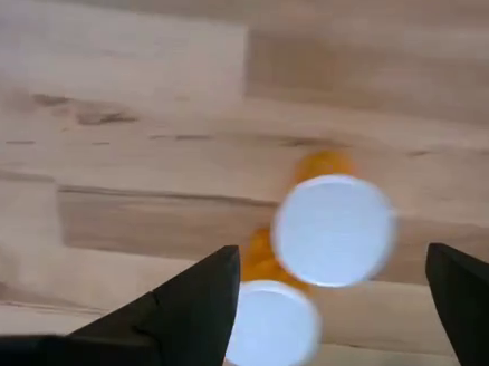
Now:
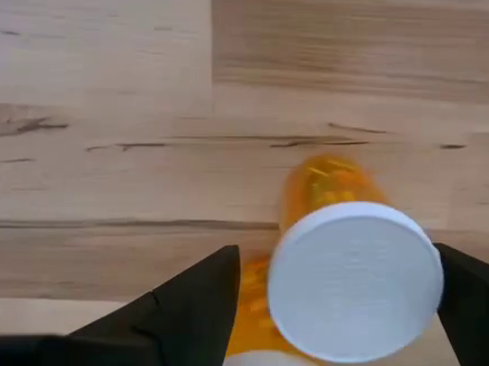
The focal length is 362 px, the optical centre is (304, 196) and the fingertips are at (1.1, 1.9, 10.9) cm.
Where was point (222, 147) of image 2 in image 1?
[248, 143]
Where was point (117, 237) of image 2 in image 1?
[166, 205]
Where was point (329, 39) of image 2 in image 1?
[336, 70]
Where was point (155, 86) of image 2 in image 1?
[203, 95]
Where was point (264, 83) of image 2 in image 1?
[282, 98]
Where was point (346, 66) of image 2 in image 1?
[345, 90]
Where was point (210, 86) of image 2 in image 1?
[241, 98]
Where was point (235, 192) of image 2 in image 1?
[254, 177]
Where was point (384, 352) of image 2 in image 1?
[349, 280]
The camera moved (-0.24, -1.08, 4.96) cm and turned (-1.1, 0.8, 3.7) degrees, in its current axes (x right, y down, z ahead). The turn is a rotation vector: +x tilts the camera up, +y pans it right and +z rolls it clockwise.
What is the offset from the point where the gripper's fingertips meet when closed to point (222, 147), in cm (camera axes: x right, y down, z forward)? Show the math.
Match in image 1: (248, 143)
Lens distortion: small
Corrected for the turn = (248, 143) rotated by (1.1, -0.8, -3.7) degrees = (239, 140)
Disparity in x = 239 - 222 = 17 px
Pixels from centre = 239 - 304 = -65 px
Depth = (focal length · move right - pixels from centre · move ahead) / disparity = (362 · (-0.24) - (-65) · 4.96) / 17 = (-86.88 - (-322.4)) / 17 = 235.52 / 17 = 13.9 cm
Right of the camera = (x - centre x) · depth / focal length = (222 - 304) · 13.9 / 362 = -3.1 cm
Down from the camera = (y - centre y) · depth / focal length = (147 - 196) · 13.9 / 362 = -1.9 cm
From the fingertips = (right, down, depth) - fingertips = (-3.1, -1.9, 13.9) - (1.1, 1.9, 10.9) = (-4.2, -3.8, 3.0) cm
Between the fingers? no
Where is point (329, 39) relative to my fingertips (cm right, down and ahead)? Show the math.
Match in image 1: (336, 70)
Lens distortion: small
Corrected for the turn = (336, 70) rotated by (1.1, -0.8, -3.7) degrees = (323, 61)
Disparity in y = 61 - 39 = 22 px
Pixels from centre = 61 - 196 = -135 px
Depth = (focal length · move down - pixels from centre · move ahead) / disparity = (362 · (-1.08) - (-135) · 4.96) / 22 = (-390.96 - (-669.6)) / 22 = 278.64 / 22 = 12.7 cm
Right of the camera = (x - centre x) · depth / focal length = (329 - 304) · 12.7 / 362 = 0.9 cm
Down from the camera = (y - centre y) · depth / focal length = (39 - 196) · 12.7 / 362 = -5.5 cm
From the fingertips = (right, down, depth) - fingertips = (0.9, -5.5, 12.7) - (1.1, 1.9, 10.9) = (-0.2, -7.4, 1.8) cm
Between the fingers? no
